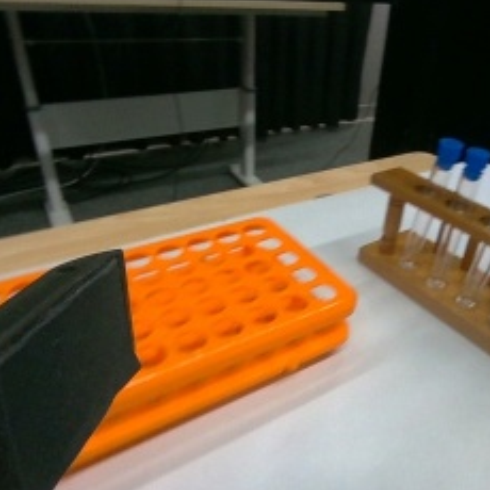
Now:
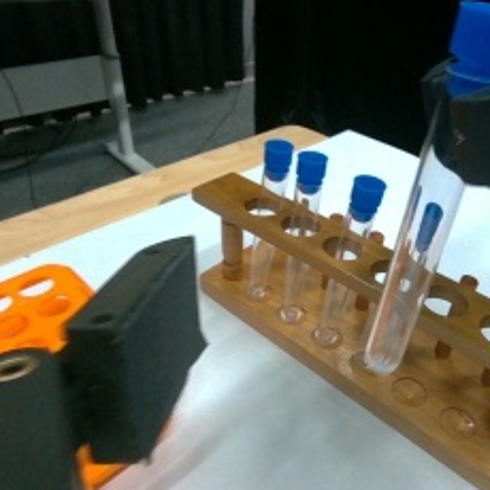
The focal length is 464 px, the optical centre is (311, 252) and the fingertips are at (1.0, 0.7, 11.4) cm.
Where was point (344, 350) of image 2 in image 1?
[480, 314]
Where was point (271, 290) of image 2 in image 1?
[419, 265]
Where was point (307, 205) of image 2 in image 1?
[468, 190]
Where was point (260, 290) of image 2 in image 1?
[410, 264]
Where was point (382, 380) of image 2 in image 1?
out of view
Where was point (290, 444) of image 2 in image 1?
[434, 373]
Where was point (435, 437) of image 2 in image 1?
out of view
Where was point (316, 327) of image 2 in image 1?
[457, 295]
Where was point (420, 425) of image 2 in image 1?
out of view
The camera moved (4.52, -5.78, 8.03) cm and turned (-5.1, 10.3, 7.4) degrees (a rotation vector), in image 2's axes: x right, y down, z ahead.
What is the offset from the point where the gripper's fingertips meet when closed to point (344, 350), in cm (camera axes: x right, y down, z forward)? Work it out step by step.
Same point in image 1: (480, 314)
Lens distortion: small
Corrected for the turn = (480, 314) rotated by (5.1, -10.3, -7.4) degrees = (393, 255)
Disparity in y = 255 - 350 = -95 px
Pixels from centre = 255 - 252 = 3 px
Depth = (focal length · move down - pixels from centre · move ahead) / disparity = (464 · (-5.78) - 3 · 8.03) / (-95) = (-2681.92 - 24.09) / (-95) = -2706.01 / (-95) = 28.5 cm
Right of the camera = (x - centre x) · depth / focal length = (344 - 311) · 28.5 / 464 = 2.0 cm
Down from the camera = (y - centre y) · depth / focal length = (350 - 252) · 28.5 / 464 = 6.0 cm
From the fingertips = (right, down, depth) - fingertips = (2.0, 6.0, 28.5) - (1.0, 0.7, 11.4) = (1.0, 5.3, 17.1) cm
Between the fingers? no
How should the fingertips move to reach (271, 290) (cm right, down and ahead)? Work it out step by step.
Same point in image 1: (419, 265)
Lens distortion: small
Corrected for the turn = (419, 265) rotated by (5.1, -10.3, -7.4) degrees = (332, 215)
Disparity in y = 215 - 290 = -75 px
Pixels from centre = 215 - 252 = -37 px
Depth = (focal length · move down - pixels from centre · move ahead) / disparity = (464 · (-5.78) - (-37) · 8.03) / (-75) = (-2681.92 - (-297.11)) / (-75) = -2384.81 / (-75) = 31.8 cm
Right of the camera = (x - centre x) · depth / focal length = (271 - 311) · 31.8 / 464 = -2.7 cm
Down from the camera = (y - centre y) · depth / focal length = (290 - 252) · 31.8 / 464 = 2.6 cm
From the fingertips = (right, down, depth) - fingertips = (-2.7, 2.6, 31.8) - (1.0, 0.7, 11.4) = (-3.7, 1.9, 20.4) cm
Between the fingers? no
